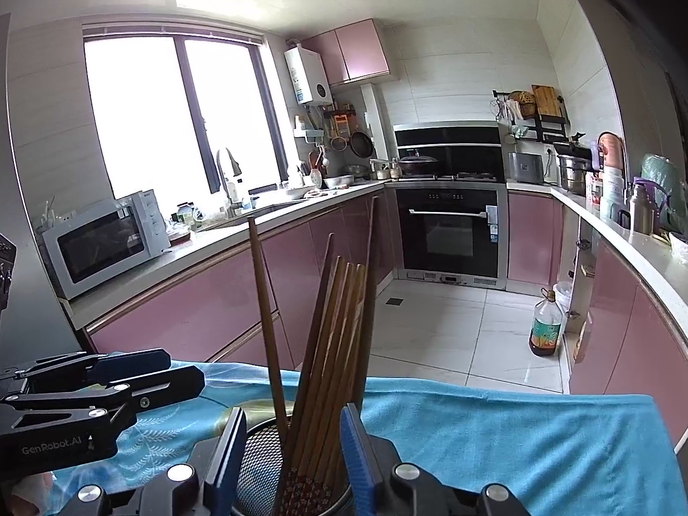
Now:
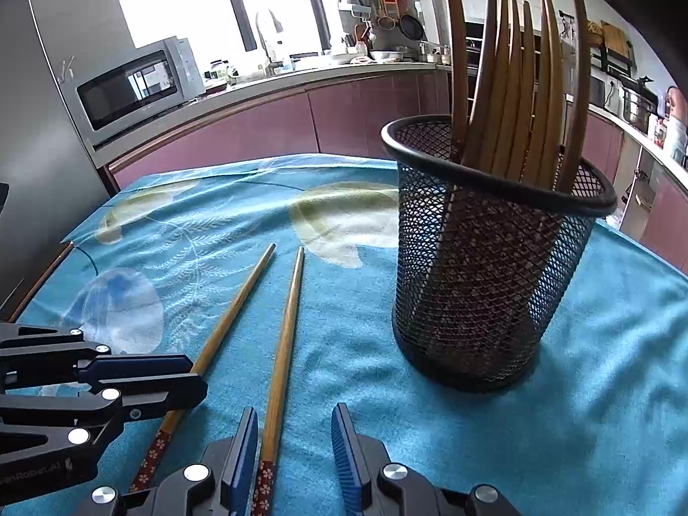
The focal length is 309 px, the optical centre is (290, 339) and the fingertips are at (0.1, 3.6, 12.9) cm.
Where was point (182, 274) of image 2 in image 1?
[144, 479]
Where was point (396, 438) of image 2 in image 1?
out of view
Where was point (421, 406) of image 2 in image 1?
out of view
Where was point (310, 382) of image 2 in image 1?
out of view
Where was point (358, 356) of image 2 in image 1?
out of view
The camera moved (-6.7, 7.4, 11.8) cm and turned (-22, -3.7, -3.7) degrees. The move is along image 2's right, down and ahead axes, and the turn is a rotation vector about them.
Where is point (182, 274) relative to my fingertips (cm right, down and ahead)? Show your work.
Same point in image 1: (144, 479)
Lens distortion: too large to triangulate
Depth ~ 22.2 cm
Right of the camera ~ -8.3 cm
Down from the camera ~ -5.0 cm
From the fingertips = (right, down, depth) - fingertips = (-8.3, -5.0, 22.2) - (0.1, 3.6, 12.9) = (-8.4, -8.6, 9.3) cm
Would the fingertips close on that exact spot? no
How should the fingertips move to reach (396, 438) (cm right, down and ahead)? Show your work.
Same point in image 1: out of view, so can't triangulate
Depth ~ 11.8 cm
Right of the camera ~ 4.4 cm
Down from the camera ~ 4.1 cm
From the fingertips = (right, down, depth) - fingertips = (4.4, 4.1, 11.8) - (0.1, 3.6, 12.9) = (4.3, 0.5, -1.1) cm
Would the fingertips close on that exact spot? maybe
